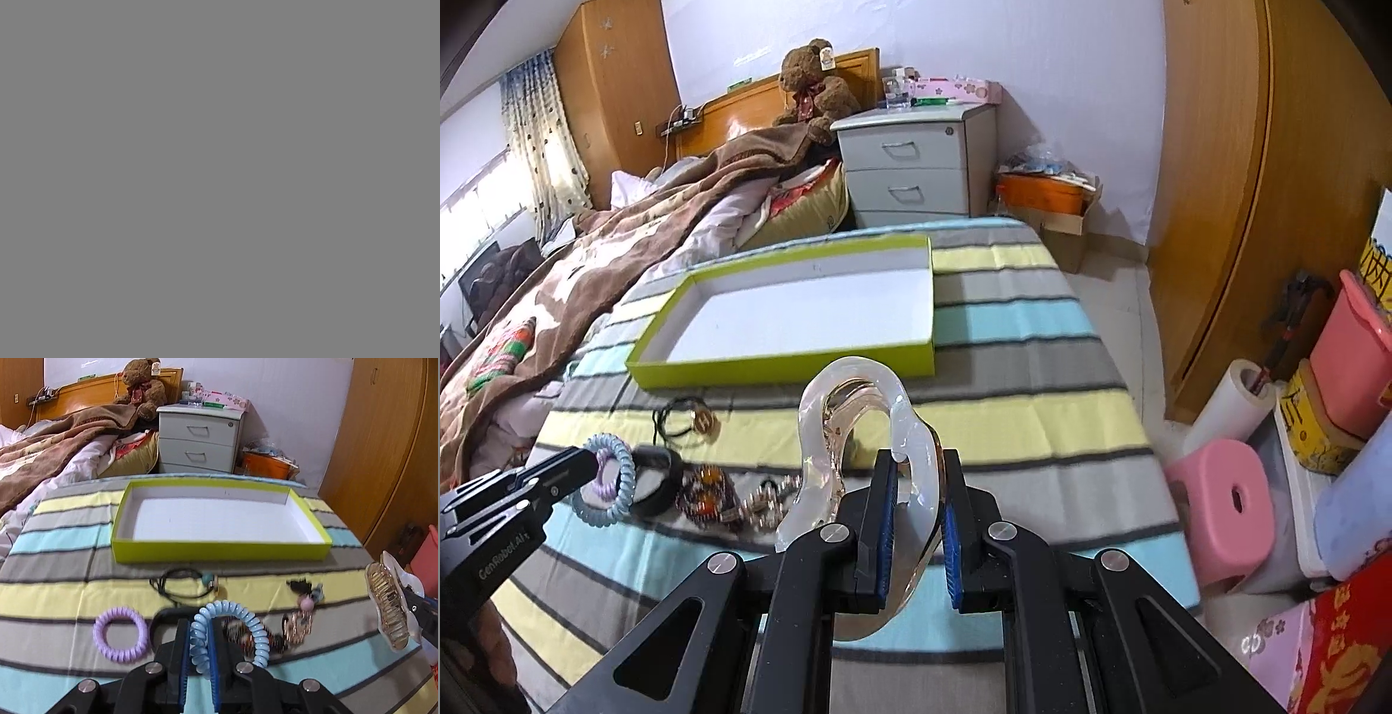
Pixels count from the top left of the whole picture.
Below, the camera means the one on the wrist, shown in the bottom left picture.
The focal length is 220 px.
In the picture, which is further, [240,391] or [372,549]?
[240,391]

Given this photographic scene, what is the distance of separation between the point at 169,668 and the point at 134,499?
0.30 meters

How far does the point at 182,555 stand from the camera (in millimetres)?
233

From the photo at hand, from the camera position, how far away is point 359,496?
83.2 cm

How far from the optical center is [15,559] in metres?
0.20

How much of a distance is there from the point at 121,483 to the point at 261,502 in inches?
10.32

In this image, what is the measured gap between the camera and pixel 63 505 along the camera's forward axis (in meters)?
0.30

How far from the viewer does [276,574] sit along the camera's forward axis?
9.85 inches

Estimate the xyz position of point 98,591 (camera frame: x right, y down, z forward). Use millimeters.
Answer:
(-122, 53, 191)

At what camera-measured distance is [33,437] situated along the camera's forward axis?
2.784 feet

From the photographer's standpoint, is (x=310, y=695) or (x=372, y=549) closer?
(x=310, y=695)

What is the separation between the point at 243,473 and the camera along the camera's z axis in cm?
118.7

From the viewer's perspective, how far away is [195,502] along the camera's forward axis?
0.34m

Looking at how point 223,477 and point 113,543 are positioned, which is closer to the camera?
point 113,543

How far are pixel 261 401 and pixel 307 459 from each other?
0.49 meters

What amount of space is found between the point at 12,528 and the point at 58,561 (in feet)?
1.03

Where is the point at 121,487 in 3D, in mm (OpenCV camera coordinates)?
(-173, -93, 361)
